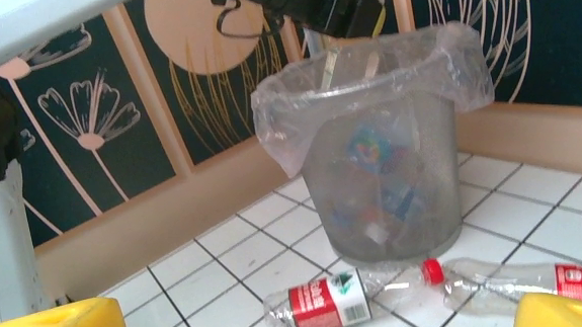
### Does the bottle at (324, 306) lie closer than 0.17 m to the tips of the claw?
No.

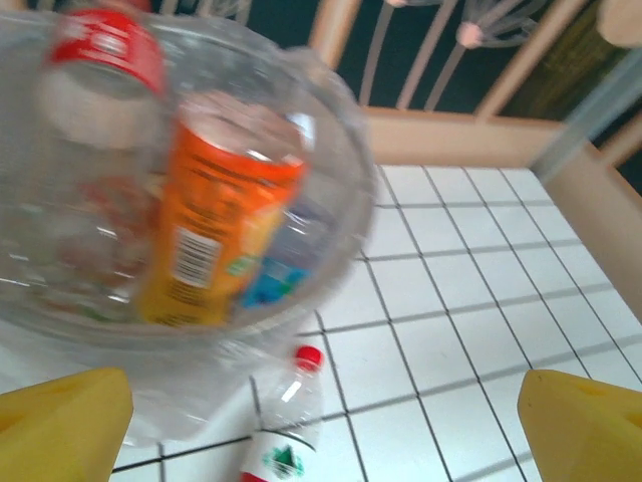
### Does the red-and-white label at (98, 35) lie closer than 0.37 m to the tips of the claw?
Yes.

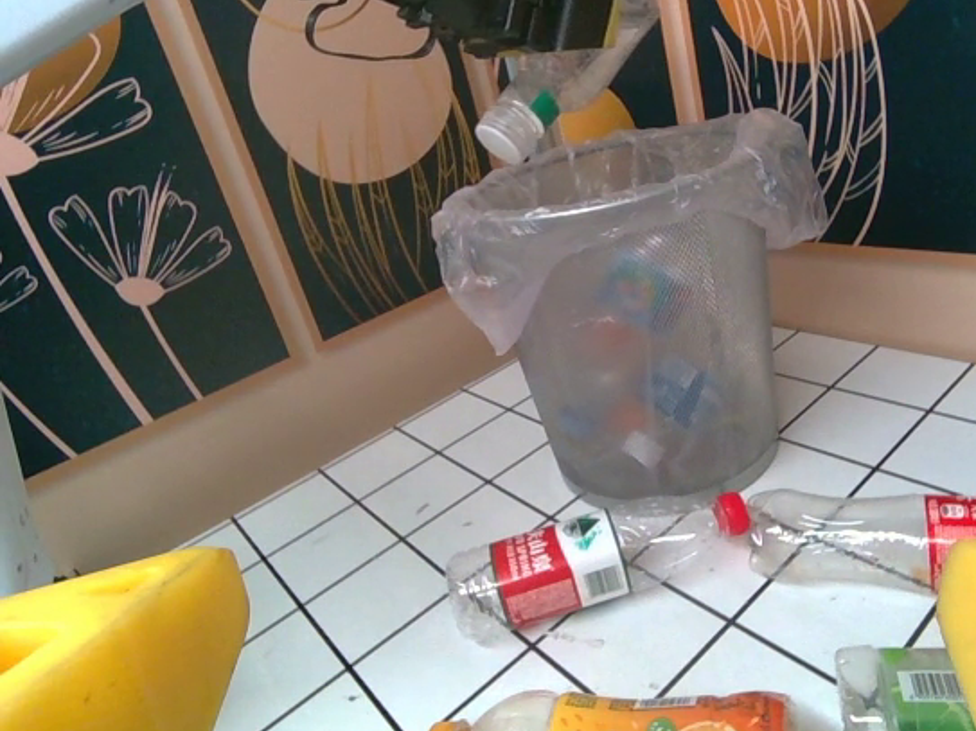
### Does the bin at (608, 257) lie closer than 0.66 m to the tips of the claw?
Yes.

